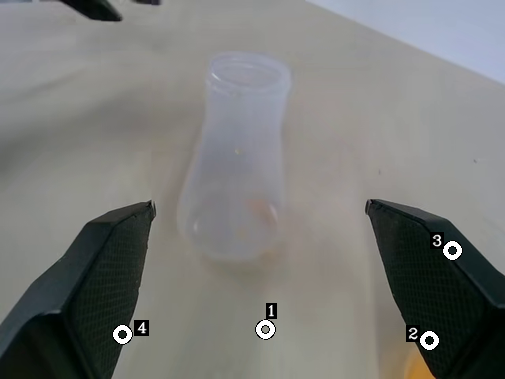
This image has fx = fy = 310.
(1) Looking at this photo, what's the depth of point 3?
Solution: around 65 millimeters
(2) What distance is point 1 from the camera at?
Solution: around 181 millimeters
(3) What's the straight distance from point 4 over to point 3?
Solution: around 77 millimeters
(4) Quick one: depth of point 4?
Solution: around 74 millimeters
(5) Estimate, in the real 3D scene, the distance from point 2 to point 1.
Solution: around 125 millimeters
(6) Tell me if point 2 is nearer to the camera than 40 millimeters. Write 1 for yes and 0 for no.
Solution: 0
